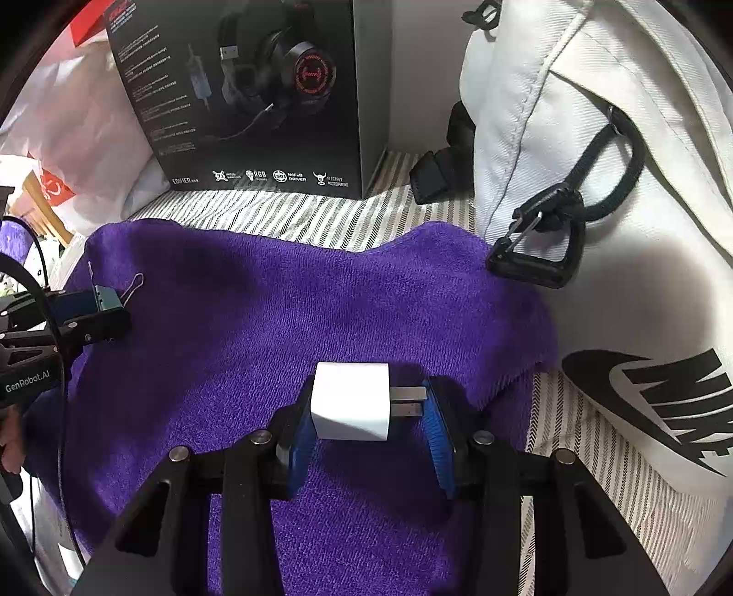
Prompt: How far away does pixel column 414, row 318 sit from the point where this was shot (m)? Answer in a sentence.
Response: From the lens, pixel column 414, row 318 is about 0.121 m away.

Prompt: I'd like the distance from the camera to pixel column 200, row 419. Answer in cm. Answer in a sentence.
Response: The range from the camera to pixel column 200, row 419 is 11.8 cm.

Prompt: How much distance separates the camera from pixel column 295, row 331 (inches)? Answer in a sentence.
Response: The distance from the camera to pixel column 295, row 331 is 5.4 in.

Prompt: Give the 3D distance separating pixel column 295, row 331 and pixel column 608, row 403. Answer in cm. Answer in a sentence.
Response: The distance of pixel column 295, row 331 from pixel column 608, row 403 is about 16.1 cm.

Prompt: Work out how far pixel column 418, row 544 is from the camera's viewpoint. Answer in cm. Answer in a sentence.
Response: The range from the camera to pixel column 418, row 544 is 8.9 cm.

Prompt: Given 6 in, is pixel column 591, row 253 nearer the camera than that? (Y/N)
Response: Y

